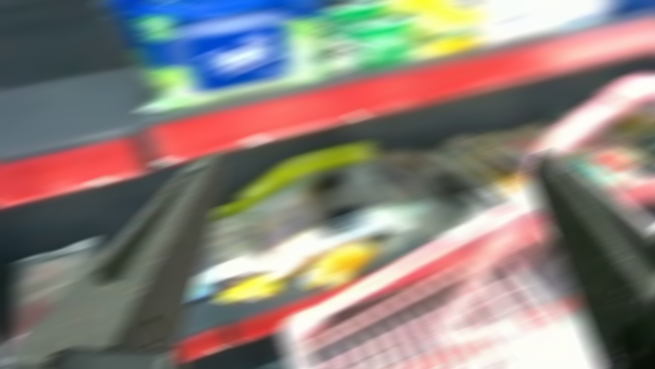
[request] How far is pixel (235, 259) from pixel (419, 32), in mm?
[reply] 508
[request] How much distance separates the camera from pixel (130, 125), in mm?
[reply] 407
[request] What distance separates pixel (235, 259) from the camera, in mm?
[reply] 755
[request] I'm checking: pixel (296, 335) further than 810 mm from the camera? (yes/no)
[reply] no
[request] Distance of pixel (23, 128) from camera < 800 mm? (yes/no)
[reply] yes
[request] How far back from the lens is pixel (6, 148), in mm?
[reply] 385
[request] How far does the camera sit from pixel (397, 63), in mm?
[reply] 486
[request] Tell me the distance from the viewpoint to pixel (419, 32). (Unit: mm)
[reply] 480
